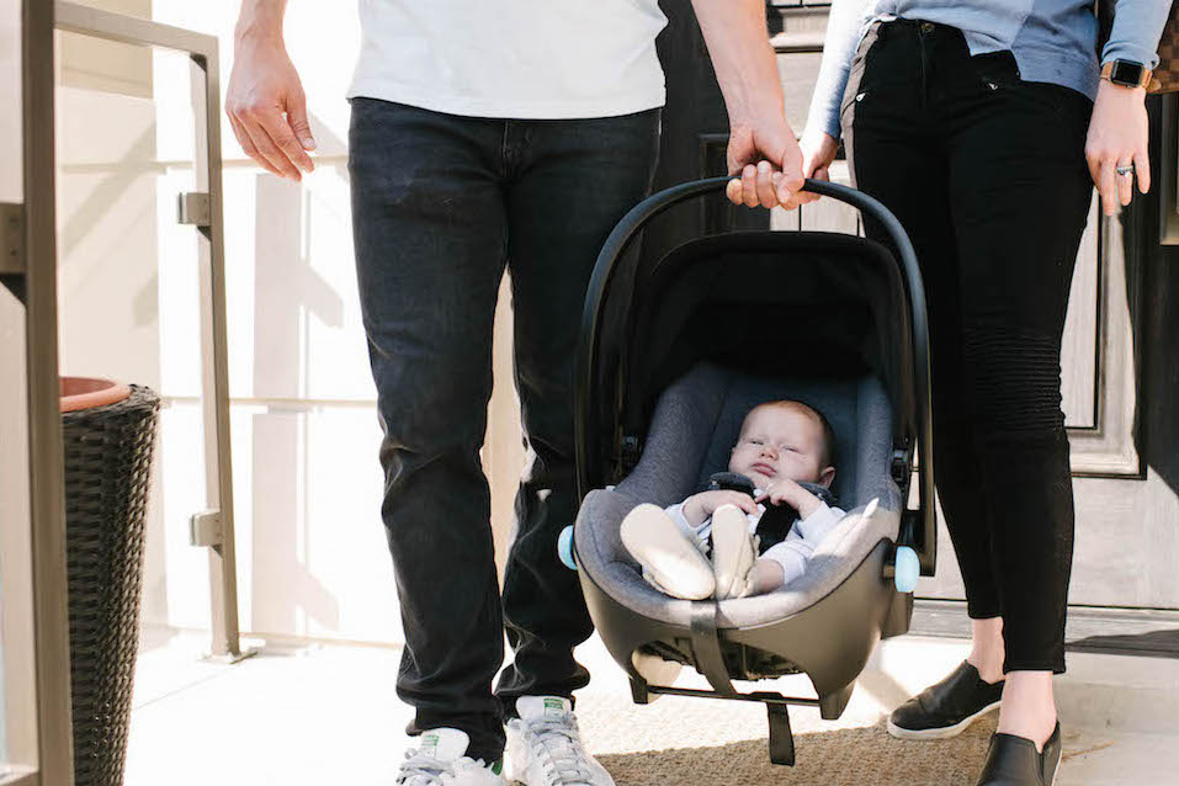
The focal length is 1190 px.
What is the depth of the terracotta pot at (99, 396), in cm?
166.9
